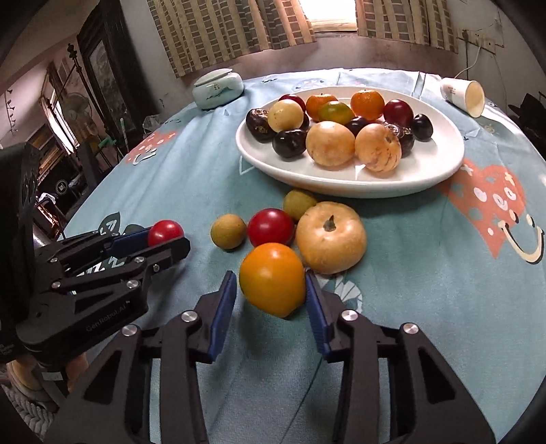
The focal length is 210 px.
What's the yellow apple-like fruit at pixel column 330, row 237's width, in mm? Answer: 41 mm
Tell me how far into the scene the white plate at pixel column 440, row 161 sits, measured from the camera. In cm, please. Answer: 14.8 cm
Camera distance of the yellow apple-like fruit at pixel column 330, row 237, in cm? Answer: 11.4 cm
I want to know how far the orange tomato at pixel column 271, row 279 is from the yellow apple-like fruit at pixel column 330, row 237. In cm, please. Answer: 4.0 cm
